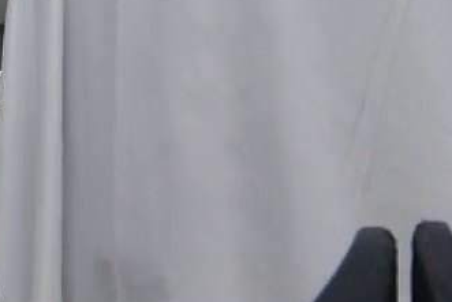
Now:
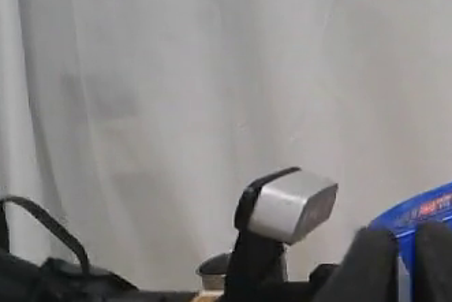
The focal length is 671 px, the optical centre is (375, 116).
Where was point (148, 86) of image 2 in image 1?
[179, 272]
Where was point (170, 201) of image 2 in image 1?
out of view
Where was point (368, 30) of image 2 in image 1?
[394, 224]
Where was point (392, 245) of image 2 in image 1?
on the gripper
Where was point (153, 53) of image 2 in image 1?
[186, 240]
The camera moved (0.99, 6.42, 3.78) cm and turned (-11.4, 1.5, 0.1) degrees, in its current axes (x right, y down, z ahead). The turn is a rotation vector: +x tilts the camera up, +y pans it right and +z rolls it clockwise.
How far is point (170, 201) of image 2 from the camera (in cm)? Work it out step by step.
Same point in image 1: out of view, so can't triangulate
Estimated depth ≈ 88.5 cm
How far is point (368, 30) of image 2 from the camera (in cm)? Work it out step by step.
Same point in image 1: (394, 224)
Lens distortion: small
Without the rotation = (394, 224) rotated by (11.4, -1.5, -0.1) degrees = (376, 90)
Shift in y = 90 - 30 = 60 px
Pixels from centre = 90 - 116 = -26 px
Depth = (focal length × move down - pixels from centre × move ahead) / shift = (671 × 6.42 - (-26) × 3.78) / 60 = (4307.82 - (-98.28)) / 60 = 4406.1 / 60 = 73.4 cm
